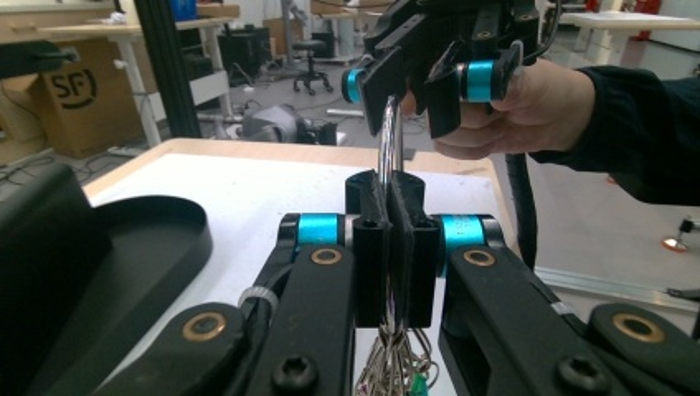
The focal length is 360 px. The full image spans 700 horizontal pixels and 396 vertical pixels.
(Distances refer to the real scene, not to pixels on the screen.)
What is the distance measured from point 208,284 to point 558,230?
1.493 meters

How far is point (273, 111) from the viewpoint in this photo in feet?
6.635

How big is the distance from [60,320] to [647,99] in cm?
47.3

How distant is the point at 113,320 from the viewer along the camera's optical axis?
281 millimetres

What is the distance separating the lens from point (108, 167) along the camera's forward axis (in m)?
2.059

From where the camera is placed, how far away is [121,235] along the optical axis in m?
0.382

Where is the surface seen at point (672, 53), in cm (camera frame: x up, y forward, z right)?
(122.4, 302.1, 273.4)

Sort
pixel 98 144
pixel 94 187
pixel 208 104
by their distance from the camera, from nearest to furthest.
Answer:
1. pixel 94 187
2. pixel 98 144
3. pixel 208 104

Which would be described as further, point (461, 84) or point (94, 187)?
point (94, 187)

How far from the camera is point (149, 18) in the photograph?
1133 mm

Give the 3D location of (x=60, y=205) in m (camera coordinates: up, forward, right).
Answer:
(-0.006, 0.295, -0.241)

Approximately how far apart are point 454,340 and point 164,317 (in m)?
0.276

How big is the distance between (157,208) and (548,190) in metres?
1.770

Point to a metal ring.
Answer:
(388,139)

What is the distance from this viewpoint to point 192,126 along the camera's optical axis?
1332 millimetres

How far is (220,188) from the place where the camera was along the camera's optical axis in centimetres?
47.0

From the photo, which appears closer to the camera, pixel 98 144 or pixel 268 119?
pixel 268 119

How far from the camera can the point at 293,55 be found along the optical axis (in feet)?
13.161
